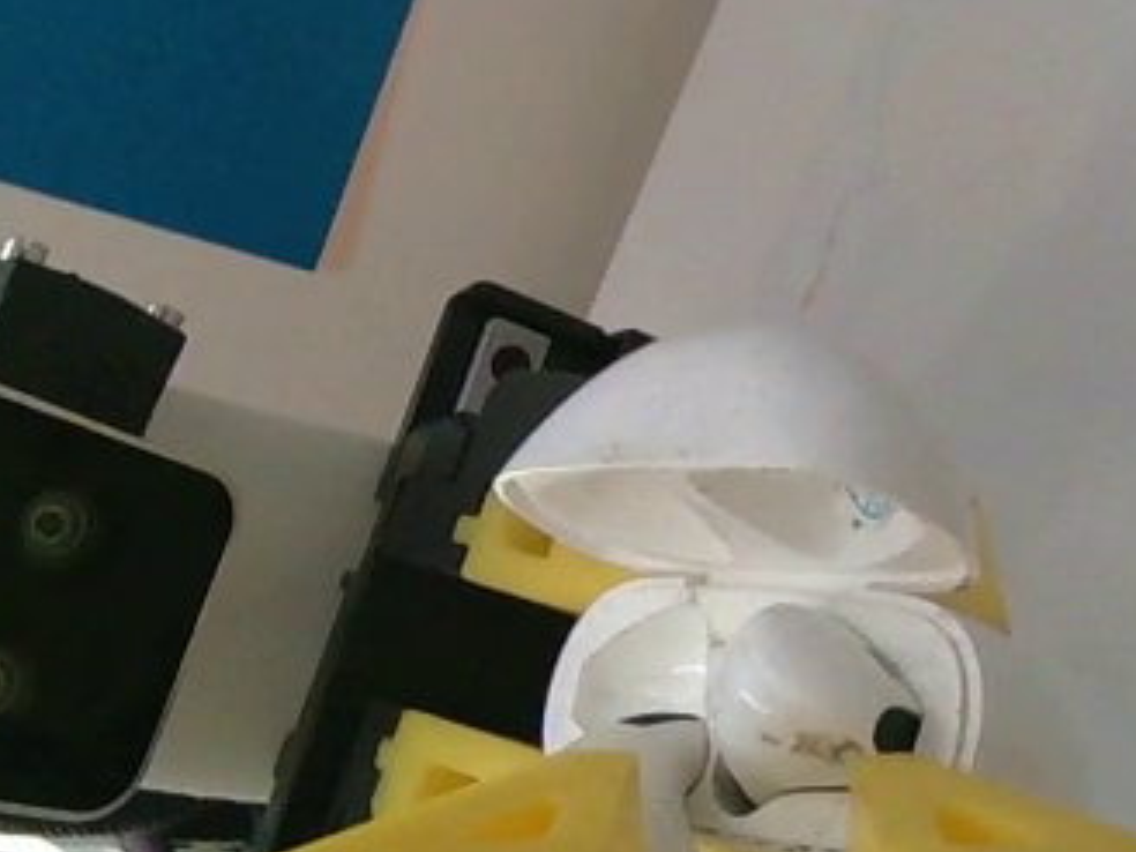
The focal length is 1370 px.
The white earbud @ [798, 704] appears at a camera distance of 96 millimetres.
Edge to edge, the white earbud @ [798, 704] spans 14 millimetres.
